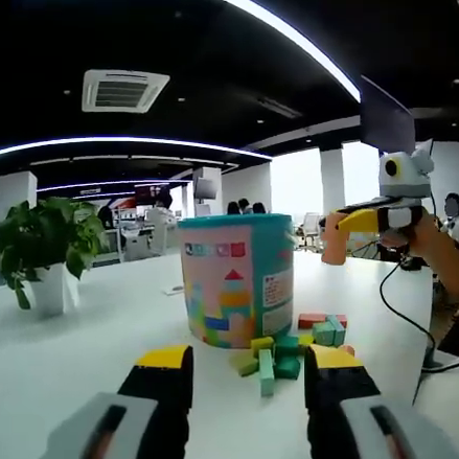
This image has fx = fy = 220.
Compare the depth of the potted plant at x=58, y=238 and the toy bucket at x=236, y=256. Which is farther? the potted plant
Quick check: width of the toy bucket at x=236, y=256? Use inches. 6.7 in
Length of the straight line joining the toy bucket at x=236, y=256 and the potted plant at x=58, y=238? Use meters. 0.404 m
